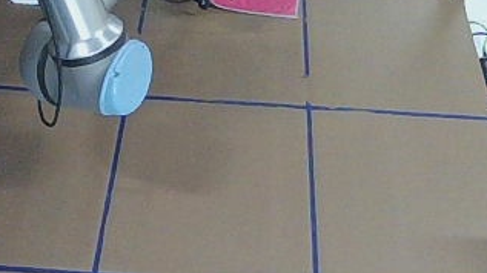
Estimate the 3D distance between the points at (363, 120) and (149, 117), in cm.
46.1
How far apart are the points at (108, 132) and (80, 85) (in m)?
0.369
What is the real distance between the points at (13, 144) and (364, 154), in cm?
73.3
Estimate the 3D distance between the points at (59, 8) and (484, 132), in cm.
91.9
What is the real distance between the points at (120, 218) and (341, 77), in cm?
59.0
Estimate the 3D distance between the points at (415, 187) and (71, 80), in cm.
70.8
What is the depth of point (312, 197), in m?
1.112
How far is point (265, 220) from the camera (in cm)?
107.9
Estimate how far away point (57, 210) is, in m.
1.091
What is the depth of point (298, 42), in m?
1.347
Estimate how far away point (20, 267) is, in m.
1.029
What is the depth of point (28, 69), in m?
0.886
